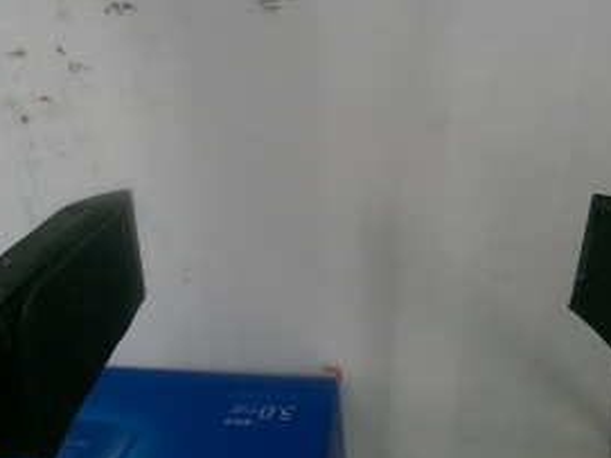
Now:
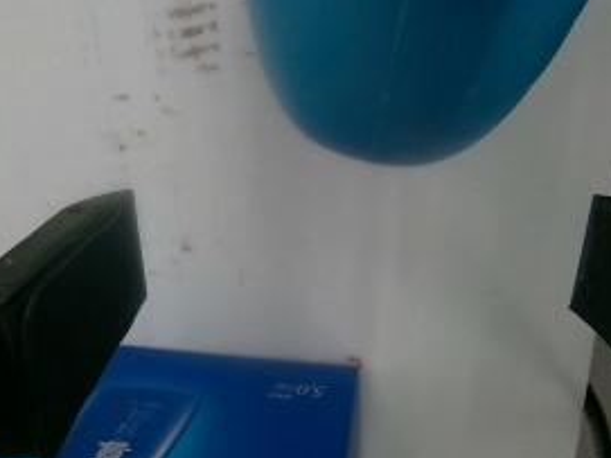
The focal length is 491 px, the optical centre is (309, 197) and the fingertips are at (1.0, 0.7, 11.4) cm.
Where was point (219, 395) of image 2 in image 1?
[162, 424]
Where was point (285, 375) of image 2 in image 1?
[245, 395]
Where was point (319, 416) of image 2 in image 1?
[287, 442]
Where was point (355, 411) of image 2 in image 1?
[333, 432]
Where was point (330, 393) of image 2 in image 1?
[300, 415]
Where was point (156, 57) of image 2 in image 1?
out of view
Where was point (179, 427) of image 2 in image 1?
out of view
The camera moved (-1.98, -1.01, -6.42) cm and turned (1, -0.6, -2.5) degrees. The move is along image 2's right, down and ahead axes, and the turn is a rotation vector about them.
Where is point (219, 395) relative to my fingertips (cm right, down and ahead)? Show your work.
Match in image 1: (162, 424)
Lens distortion: small
With the camera's turn undone = (162, 424) rotated by (-1, 0.6, 2.5) degrees = (156, 427)
Parallax in x = 156 - 219 = -63 px
Pixels from centre = 156 - 309 = -153 px
Depth = (focal length * move right - pixels from centre * move ahead) / parallax = (491 * (-1.98) - (-153) * (-6.42)) / (-63) = (-972.18 - 982.26) / (-63) = -1954.44 / (-63) = 31.0 cm
Right of the camera = (x - centre x) * depth / focal length = (219 - 309) * 31.0 / 491 = -5.7 cm
Down from the camera = (y - centre y) * depth / focal length = (395 - 197) * 31.0 / 491 = 12.5 cm
Offset = (right, down, depth) - fingertips = (-5.7, 12.5, 31.0) - (1.0, 0.7, 11.4) = (-6.7, 11.8, 19.6) cm
Between the fingers? no
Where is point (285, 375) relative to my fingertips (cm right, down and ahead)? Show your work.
Match in image 1: (245, 395)
Lens distortion: small
With the camera's turn undone = (245, 395) rotated by (-1, 0.6, 2.5) degrees = (241, 402)
Parallax in x = 241 - 285 = -44 px
Pixels from centre = 241 - 309 = -68 px
Depth = (focal length * move right - pixels from centre * move ahead) / parallax = (491 * (-1.98) - (-68) * (-6.42)) / (-44) = (-972.18 - 436.56) / (-44) = -1408.74 / (-44) = 32.0 cm
Right of the camera = (x - centre x) * depth / focal length = (285 - 309) * 32.0 / 491 = -1.6 cm
Down from the camera = (y - centre y) * depth / focal length = (375 - 197) * 32.0 / 491 = 11.6 cm
Offset = (right, down, depth) - fingertips = (-1.6, 11.6, 32.0) - (1.0, 0.7, 11.4) = (-2.6, 10.9, 20.6) cm
Between the fingers? no
